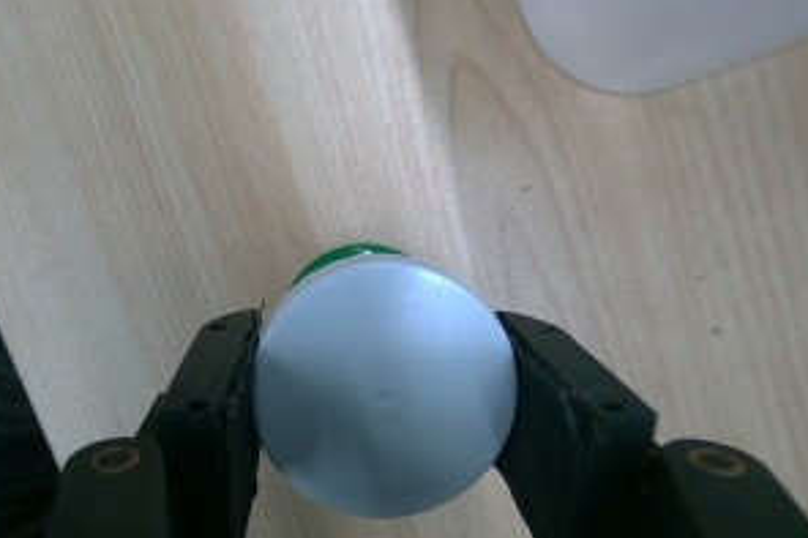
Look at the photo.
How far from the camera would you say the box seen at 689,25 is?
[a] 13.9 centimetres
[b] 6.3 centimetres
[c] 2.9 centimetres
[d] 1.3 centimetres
a
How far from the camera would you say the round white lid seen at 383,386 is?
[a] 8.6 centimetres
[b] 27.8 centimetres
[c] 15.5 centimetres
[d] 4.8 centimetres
a
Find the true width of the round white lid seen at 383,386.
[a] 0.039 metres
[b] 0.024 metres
a
